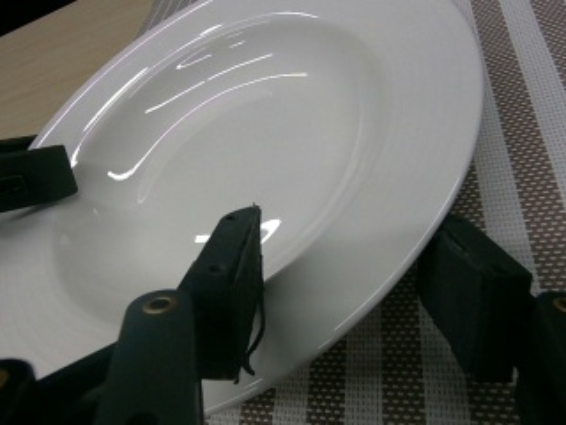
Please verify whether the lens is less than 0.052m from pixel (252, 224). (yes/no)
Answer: no
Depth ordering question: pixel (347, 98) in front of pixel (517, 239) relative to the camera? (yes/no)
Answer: no
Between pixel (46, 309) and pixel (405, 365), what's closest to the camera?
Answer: It's pixel (405, 365).
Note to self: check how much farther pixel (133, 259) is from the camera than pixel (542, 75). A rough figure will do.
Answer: That's about 0.03m.
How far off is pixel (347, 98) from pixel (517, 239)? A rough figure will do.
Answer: They're about 0.08m apart.
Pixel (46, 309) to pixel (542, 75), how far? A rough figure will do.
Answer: It comes to 0.20m.
